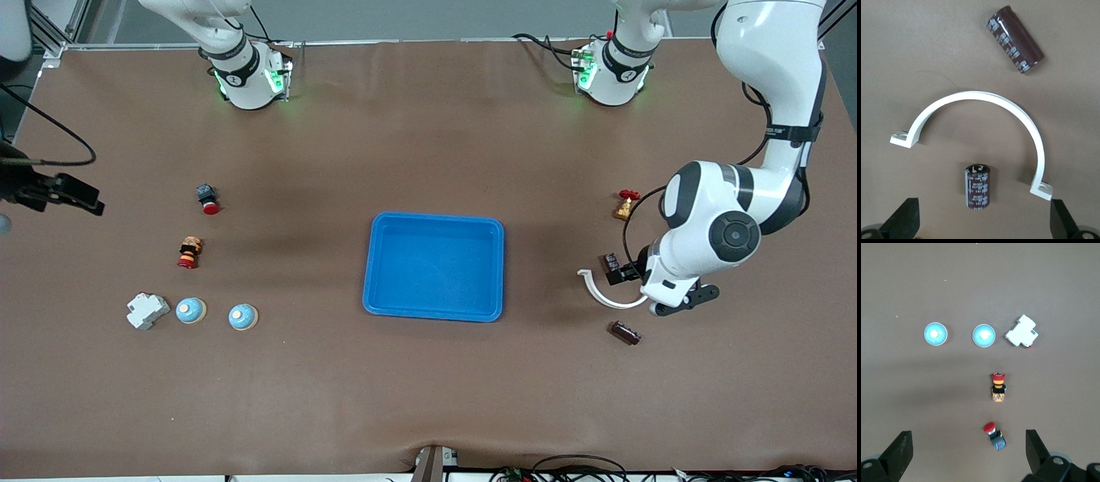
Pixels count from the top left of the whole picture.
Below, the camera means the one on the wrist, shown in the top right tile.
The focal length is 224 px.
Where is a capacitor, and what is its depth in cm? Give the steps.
Position in the image: (976, 185)
Endpoints: (977, 165), (977, 209)
Apparent size = 209 - 165 = 44 px
Physical size: about 5.3 cm
Distance = focal length * physical size / apparent size = 224 * 5.3 / 44 = 27.0 cm
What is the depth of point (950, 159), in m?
0.28
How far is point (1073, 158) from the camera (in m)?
0.27
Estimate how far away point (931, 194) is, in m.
0.30
